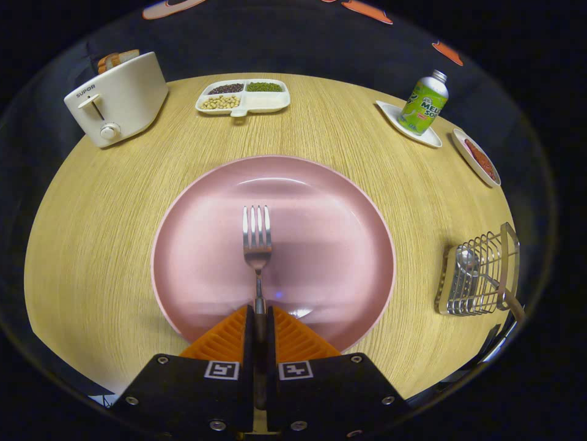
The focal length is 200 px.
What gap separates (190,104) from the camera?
28.3 cm

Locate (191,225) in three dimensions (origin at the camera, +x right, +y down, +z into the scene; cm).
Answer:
(-9.3, 0.5, 16.6)

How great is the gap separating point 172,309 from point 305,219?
14.8 cm

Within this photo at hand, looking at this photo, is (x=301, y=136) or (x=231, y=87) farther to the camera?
(x=231, y=87)

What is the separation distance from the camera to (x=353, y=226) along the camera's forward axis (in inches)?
7.40

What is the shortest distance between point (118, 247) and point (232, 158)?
0.180 m

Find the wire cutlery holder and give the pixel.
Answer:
(480, 275)

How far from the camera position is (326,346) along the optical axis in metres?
0.084

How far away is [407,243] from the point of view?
20.3 cm

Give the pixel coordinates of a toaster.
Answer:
[118, 100]

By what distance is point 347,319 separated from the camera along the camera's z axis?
0.488ft

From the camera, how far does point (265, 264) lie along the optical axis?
153 millimetres

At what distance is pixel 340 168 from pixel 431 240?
157mm

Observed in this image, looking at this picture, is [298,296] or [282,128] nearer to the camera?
[298,296]

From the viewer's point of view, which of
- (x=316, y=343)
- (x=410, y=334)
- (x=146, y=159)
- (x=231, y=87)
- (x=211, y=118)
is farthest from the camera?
(x=231, y=87)

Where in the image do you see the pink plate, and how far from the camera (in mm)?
(354,202), 190 mm

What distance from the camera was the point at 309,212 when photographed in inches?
7.52

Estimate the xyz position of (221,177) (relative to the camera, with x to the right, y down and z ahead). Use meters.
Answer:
(-0.067, -0.048, 0.177)

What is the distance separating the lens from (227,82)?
0.314 m

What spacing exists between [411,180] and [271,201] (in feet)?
0.685
